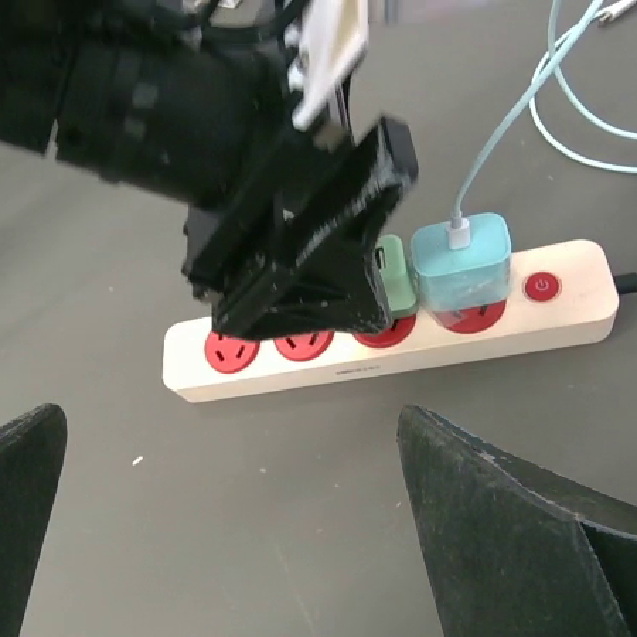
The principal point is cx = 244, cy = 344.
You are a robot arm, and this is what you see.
Give the coordinates of the teal charger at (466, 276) relative to where the fingertips meet when the gripper is closed, in centimeters, camera axes x right, y up, z backward.
Answer:
10.6, 5.1, -10.5
How far is the white socket strip from the fingertips along the camera's axes (x right, y up, z backward)? Express x, y, z in centimeters as the signed offset from the fingertips to it.
Answer:
16.4, 3.3, -11.5
